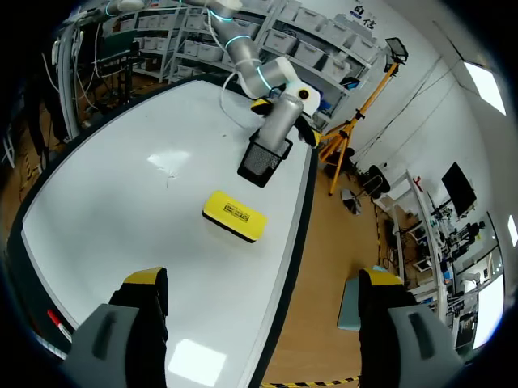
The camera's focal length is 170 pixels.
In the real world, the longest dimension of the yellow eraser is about 10.8 centimeters.
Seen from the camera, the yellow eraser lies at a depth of 28.3 centimeters.
